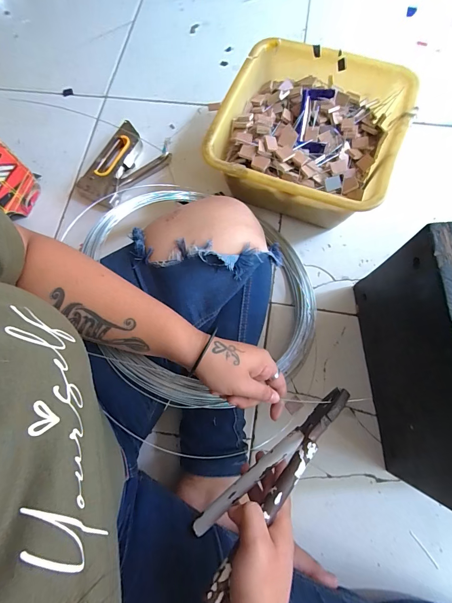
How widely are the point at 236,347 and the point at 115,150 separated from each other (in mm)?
496

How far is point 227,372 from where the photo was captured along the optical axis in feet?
0.990

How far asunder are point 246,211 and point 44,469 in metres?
0.356

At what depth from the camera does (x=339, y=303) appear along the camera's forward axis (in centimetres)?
50.9

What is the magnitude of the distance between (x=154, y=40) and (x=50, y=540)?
2.968 feet

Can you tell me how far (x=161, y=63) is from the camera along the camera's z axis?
26.89 inches

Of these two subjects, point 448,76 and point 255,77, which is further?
point 448,76

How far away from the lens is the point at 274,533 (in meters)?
0.261

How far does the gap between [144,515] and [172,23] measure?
96.5cm

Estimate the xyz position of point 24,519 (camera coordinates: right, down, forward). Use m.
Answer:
(-0.098, 0.106, 0.149)

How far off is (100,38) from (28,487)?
93.0 centimetres

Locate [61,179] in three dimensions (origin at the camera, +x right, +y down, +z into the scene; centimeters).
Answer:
(-33.2, -24.5, 61.9)

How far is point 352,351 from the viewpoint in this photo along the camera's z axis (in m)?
0.488

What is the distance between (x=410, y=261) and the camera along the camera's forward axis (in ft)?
1.164

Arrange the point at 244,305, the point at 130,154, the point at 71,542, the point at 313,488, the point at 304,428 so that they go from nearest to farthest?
the point at 71,542 < the point at 304,428 < the point at 244,305 < the point at 313,488 < the point at 130,154

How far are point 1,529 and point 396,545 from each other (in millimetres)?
484

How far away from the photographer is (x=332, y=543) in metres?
0.416

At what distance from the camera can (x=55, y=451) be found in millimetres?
167

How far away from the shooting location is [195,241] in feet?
1.188

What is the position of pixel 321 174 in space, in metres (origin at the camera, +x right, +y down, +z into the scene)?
(0.146, -0.194, 0.470)

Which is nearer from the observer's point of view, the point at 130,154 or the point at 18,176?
the point at 18,176

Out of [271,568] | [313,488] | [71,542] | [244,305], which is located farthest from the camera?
[313,488]

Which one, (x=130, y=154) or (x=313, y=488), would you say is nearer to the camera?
(x=313, y=488)
